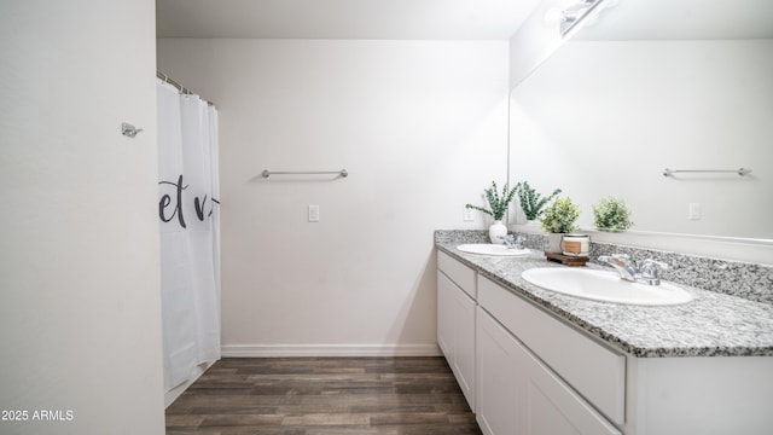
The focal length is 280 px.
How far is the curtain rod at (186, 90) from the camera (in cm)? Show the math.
Edge pixels: (156, 72), (214, 106)
True size ~ 40.5 cm
Size in pixels = sqrt((214 - 156)**2 + (106 - 72)**2) = 67 px
Depth = focal length * true size / size in pixels = 280 * 40.5 / 67 = 169.3 cm
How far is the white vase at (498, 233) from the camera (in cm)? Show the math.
Edge pixels: (498, 220), (498, 244)
True size ~ 16.4 cm
Size in pixels = 244 - 220 = 24 px
Depth = focal length * true size / size in pixels = 280 * 16.4 / 24 = 191.3 cm
